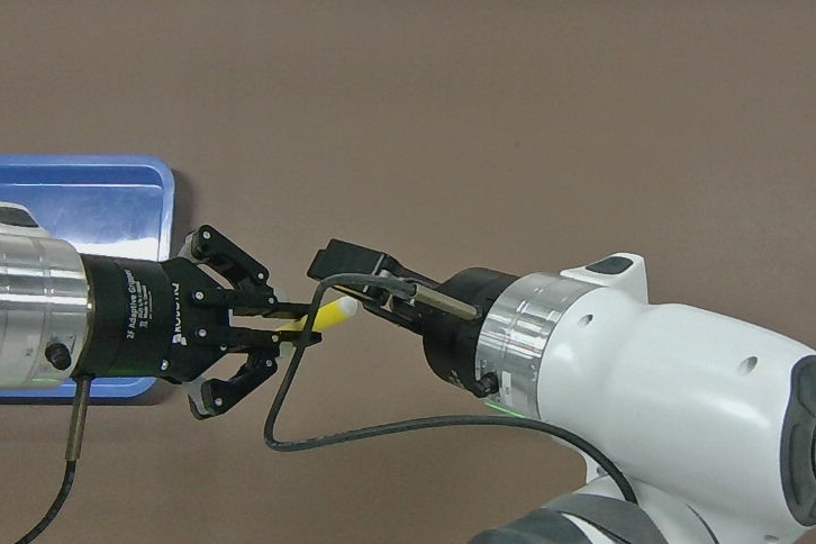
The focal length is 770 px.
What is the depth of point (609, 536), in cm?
33.7
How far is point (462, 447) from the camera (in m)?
0.856
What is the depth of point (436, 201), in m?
0.896
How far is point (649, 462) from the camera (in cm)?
35.1
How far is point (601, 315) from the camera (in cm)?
38.6
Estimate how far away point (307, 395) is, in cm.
86.2
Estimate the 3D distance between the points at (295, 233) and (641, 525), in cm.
64.8
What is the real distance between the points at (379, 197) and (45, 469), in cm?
47.0
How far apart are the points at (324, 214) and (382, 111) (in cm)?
14.1
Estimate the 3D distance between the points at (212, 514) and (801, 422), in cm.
71.8
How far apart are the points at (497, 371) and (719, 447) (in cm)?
13.0
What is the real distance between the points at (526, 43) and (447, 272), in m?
0.295
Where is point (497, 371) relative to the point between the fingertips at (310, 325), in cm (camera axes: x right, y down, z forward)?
15.0, 1.5, -19.3
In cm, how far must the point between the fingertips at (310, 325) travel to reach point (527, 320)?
26.1
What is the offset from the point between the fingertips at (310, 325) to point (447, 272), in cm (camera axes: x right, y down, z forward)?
8.2, -4.7, 28.6
